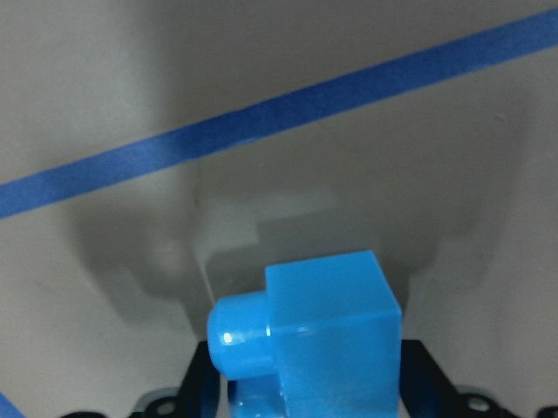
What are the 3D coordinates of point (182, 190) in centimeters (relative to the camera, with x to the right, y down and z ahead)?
(-3.1, -0.6, 12.6)

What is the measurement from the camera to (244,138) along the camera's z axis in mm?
119

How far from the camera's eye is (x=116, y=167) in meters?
0.120

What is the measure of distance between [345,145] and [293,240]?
0.037m

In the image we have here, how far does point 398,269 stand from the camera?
14.8cm

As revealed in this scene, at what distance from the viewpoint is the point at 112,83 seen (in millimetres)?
109

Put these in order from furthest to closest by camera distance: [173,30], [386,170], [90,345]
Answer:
[90,345] → [386,170] → [173,30]

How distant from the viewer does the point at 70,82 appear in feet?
0.353

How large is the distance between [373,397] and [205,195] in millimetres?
85

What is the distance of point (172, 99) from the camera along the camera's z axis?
0.112 m

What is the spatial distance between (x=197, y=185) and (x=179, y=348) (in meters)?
0.071

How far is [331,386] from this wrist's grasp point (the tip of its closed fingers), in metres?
0.034

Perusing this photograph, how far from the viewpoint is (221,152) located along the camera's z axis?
0.121 meters

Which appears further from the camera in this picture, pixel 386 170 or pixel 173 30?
pixel 386 170

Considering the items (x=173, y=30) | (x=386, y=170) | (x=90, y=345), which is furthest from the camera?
(x=90, y=345)

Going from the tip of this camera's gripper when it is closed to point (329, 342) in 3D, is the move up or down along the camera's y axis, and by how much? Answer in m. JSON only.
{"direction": "up", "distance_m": 0.019}

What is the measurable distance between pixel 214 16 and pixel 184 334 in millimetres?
112

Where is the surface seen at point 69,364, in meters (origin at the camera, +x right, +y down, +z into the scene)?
(-0.083, 0.060, 0.157)

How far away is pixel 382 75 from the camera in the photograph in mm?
114

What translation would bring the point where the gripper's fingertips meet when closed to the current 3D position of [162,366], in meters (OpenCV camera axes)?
(-0.060, 0.005, 0.002)

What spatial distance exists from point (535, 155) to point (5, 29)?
0.512 feet

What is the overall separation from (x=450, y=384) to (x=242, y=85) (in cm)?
10.5

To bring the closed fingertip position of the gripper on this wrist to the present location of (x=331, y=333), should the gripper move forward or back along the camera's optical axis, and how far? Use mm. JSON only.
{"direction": "back", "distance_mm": 44}

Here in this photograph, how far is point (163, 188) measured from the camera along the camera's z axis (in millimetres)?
125

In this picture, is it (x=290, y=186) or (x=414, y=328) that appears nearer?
(x=290, y=186)

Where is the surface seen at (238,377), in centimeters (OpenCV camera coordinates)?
(-1.4, 5.4, 13.0)

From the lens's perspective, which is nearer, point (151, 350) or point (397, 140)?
point (397, 140)
